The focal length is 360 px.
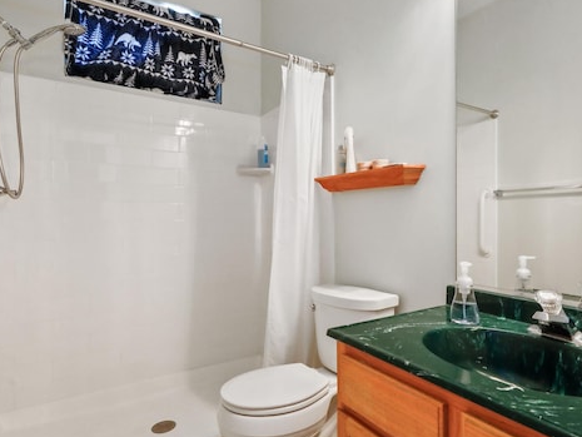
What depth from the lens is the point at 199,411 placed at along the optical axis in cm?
210

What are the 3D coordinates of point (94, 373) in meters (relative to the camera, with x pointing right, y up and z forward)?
(-1.14, -0.90, 2.21)

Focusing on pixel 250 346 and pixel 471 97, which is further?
pixel 250 346

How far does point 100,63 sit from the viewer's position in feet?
7.32

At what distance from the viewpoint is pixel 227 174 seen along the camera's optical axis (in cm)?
258

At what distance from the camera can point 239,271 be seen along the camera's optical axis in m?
2.65

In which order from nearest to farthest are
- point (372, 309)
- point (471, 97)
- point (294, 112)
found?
point (471, 97) → point (372, 309) → point (294, 112)

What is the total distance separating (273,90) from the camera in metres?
2.54

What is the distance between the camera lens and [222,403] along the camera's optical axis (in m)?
1.39

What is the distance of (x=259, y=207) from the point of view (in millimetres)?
2705

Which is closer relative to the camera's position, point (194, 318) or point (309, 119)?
point (309, 119)

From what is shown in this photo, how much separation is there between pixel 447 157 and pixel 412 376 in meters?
0.87

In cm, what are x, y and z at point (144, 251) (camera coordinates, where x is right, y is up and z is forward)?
(-92, -20, 235)

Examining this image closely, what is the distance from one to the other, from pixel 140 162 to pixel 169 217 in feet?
1.27

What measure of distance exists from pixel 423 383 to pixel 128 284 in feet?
6.58

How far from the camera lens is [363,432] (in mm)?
904

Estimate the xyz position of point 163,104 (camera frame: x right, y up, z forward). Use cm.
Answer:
(-82, 74, 237)

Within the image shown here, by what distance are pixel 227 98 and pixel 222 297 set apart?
1.42m

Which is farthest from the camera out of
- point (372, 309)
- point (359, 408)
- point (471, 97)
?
point (372, 309)

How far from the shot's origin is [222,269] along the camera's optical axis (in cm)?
259

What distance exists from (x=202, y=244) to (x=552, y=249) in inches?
80.1

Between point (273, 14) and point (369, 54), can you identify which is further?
point (273, 14)

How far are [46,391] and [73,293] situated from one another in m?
0.53
